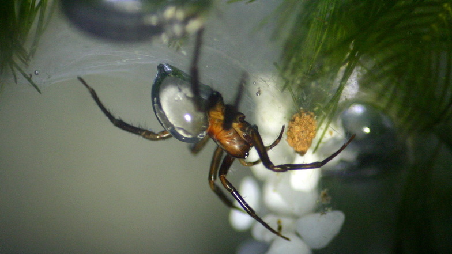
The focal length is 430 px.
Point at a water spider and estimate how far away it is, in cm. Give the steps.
Location: (207, 122)
Opposite edges: (80, 79), (320, 166)
Size in the image = √((320 − 80)² + (166 − 79)²) = 255 px
True size ≈ 2.7 cm
Distance from the camera = focal length × true size ÷ size in the image = 430 × 2.7 ÷ 255 = 4.6 cm
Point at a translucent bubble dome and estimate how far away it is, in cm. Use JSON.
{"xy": [179, 104], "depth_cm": 4.1}
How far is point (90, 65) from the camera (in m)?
0.05
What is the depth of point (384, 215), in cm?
5.0
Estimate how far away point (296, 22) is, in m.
0.04
